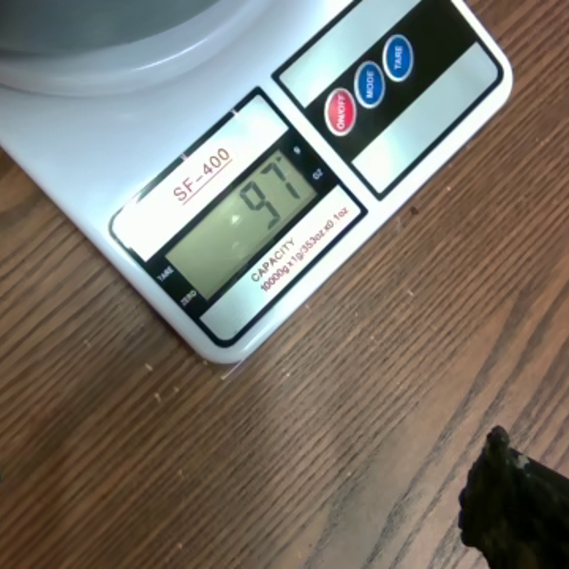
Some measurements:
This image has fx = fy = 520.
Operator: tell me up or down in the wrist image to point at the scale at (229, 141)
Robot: up
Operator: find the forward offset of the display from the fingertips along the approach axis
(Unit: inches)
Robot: 3.7 inches
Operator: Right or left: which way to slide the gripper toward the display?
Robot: right
